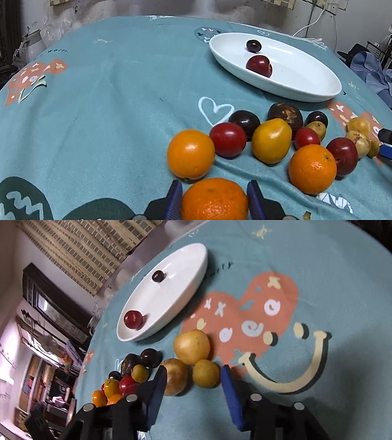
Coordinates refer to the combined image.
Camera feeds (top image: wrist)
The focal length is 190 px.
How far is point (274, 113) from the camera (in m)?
0.202
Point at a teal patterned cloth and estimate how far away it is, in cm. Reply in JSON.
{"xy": [106, 94], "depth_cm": 20.0}
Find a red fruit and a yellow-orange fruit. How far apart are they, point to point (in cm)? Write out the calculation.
Red fruit: pixel (259, 66), depth ≈ 24.9 cm
Yellow-orange fruit: pixel (271, 140), depth ≈ 15.7 cm
Offset in the image plane ≈ 10.3 cm
Depth offset = 24.9 - 15.7 = 9.2 cm
Straight-line distance = sqrt(offset in the image plane^2 + depth offset^2) = sqrt(10.3^2 + 9.2^2) = 13.8 cm
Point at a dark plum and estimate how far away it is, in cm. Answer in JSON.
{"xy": [253, 46], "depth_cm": 35.8}
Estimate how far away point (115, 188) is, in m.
0.128
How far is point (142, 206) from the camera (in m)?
0.124
